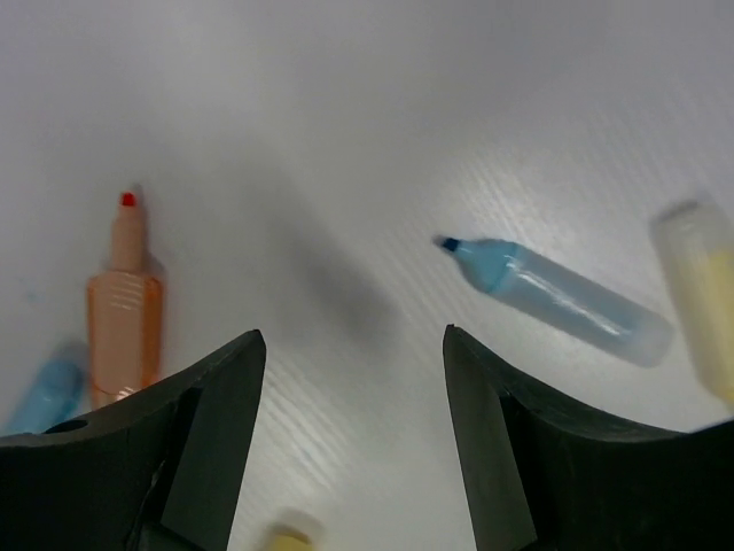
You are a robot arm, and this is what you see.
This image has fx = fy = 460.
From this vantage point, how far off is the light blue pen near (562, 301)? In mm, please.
185
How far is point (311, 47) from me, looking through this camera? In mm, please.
169
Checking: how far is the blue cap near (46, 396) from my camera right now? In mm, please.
179
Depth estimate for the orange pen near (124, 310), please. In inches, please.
6.8
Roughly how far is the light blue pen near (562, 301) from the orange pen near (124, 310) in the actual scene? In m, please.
0.173
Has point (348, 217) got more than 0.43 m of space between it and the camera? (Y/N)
N
